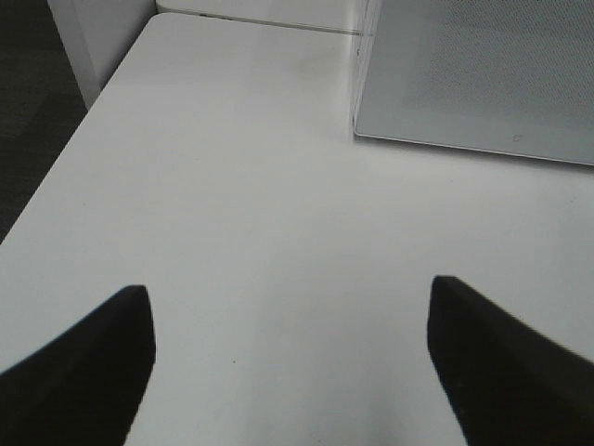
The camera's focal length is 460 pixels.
How far is the surface at 406,107 away from the table at 241,187?
19.4 cm

How far is the surface at 280,118 away from the surface at 97,41?
25.3 cm

How far is the surface at 77,31 away from the surface at 94,131?
12.3 cm

How far is the surface at 124,386 away from the surface at 15,157?
173.8 cm

Which has the larger depth value, the surface at 15,157 or the table at 241,187?
the surface at 15,157

Looking at this photo, is the surface at 124,386 farther from the camera than the surface at 94,131?
no

